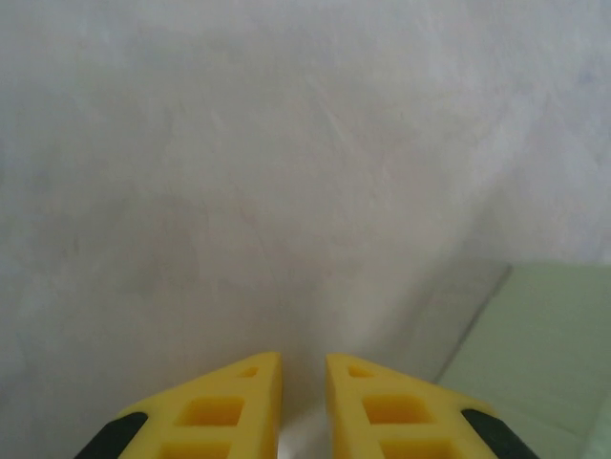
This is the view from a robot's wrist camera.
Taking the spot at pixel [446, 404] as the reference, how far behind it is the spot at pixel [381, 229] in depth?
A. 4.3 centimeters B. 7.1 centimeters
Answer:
A
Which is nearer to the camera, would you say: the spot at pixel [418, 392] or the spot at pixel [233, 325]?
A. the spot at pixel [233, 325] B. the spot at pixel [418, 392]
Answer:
B
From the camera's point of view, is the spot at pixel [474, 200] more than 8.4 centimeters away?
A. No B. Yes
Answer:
B
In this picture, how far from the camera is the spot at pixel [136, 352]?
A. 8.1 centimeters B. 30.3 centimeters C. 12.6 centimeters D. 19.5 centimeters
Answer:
A
